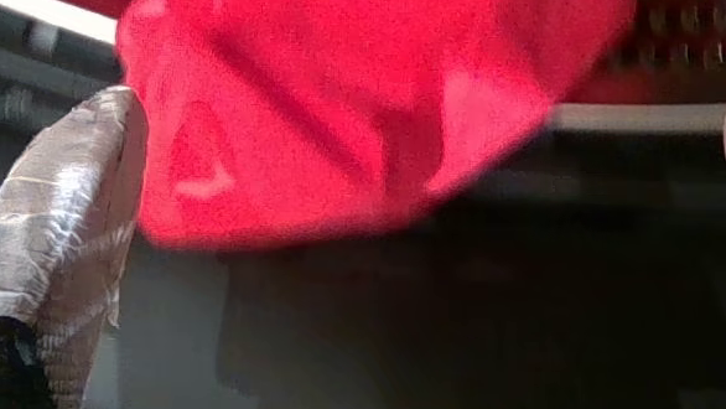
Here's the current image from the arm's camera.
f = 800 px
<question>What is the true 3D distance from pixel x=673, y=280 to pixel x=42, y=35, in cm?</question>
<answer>15.9 centimeters</answer>
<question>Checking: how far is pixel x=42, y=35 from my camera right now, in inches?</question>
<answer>7.9 inches</answer>
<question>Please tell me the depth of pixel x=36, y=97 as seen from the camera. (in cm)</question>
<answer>19.8 centimeters</answer>
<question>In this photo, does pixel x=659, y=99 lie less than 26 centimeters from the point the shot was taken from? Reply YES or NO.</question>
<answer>YES</answer>
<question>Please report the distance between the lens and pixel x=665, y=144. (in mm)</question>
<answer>169 millimeters</answer>
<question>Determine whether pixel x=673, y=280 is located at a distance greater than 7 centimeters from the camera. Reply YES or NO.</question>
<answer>YES</answer>
